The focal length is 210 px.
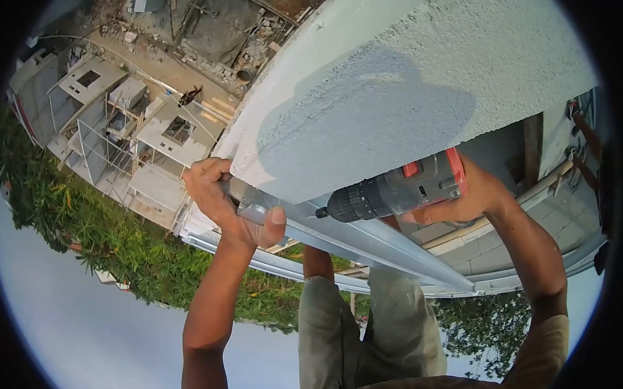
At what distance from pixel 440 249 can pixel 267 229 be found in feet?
5.217

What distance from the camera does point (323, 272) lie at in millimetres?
650

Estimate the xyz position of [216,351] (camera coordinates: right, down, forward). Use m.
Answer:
(-0.153, 0.261, 0.236)

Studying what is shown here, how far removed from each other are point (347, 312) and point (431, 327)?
0.256m

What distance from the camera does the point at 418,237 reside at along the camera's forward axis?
1.741 m

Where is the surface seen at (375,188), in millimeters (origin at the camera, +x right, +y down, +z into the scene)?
(59, -6, 180)

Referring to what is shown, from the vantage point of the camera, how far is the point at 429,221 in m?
0.172

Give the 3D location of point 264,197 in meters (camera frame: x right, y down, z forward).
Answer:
(-0.056, 0.004, 0.239)

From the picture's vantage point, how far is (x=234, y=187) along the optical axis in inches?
8.76

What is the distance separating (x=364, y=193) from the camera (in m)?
0.189

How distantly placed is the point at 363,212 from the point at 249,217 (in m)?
0.116

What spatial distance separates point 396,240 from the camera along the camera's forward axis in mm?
407

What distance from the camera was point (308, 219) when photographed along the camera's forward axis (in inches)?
10.85

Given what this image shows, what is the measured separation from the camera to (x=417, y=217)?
7.14 inches

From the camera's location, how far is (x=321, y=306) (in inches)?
21.12

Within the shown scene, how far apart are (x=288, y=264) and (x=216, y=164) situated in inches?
40.45
